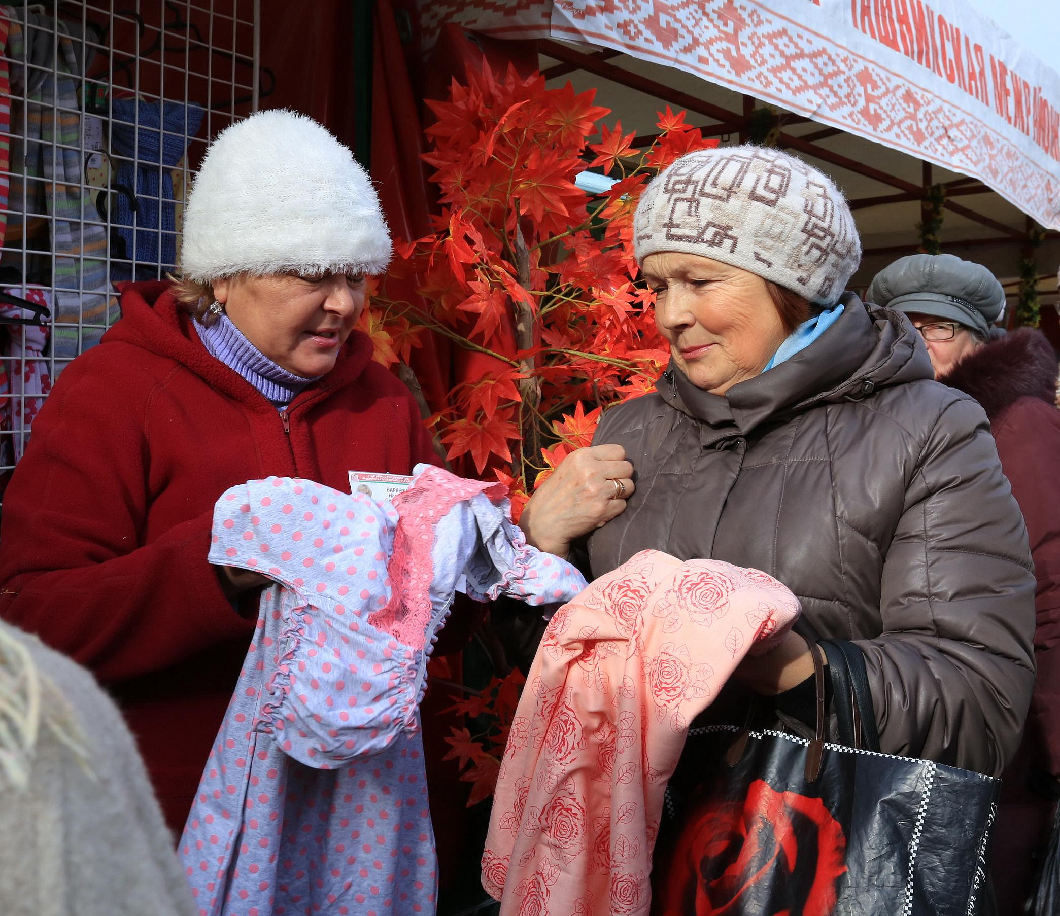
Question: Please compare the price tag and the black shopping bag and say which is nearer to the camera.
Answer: the black shopping bag

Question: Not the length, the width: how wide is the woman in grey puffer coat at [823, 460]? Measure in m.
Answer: 0.44 m

